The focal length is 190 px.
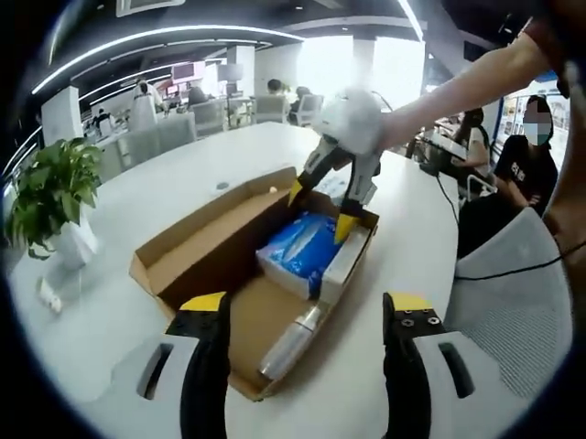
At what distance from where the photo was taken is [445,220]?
41.7 cm

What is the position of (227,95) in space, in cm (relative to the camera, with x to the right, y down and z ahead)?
(-139.9, -224.0, 303.4)

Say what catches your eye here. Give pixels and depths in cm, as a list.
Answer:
- white worktop (183, 187): 50.3 cm

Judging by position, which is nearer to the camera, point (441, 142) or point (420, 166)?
point (420, 166)

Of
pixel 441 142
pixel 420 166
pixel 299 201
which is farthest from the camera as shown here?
pixel 441 142

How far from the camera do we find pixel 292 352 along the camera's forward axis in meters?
0.176

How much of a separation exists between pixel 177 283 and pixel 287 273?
14.3 cm

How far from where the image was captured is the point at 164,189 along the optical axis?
495 mm

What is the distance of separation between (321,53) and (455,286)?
5.770 m

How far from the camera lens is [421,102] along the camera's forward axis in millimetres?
211

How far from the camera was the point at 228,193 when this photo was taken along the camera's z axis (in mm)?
395

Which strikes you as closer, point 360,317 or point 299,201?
point 360,317

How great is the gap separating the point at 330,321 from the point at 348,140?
0.234 metres

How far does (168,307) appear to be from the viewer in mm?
161

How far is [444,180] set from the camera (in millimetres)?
625

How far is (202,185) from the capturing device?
0.515 m

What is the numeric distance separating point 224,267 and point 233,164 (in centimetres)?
47.8

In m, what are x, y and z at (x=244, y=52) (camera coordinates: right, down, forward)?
(-1.780, -5.111, 4.426)
